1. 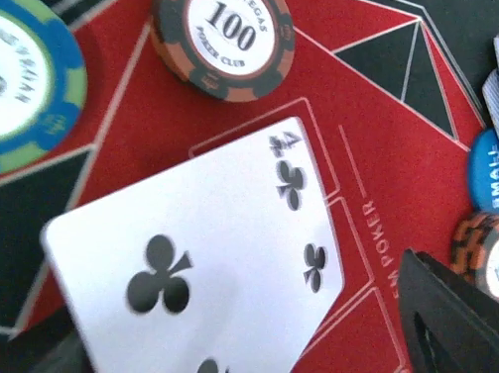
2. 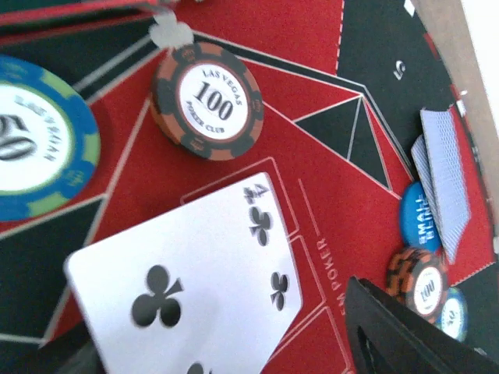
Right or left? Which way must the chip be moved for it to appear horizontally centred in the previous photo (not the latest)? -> right
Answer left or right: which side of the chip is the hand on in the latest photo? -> right
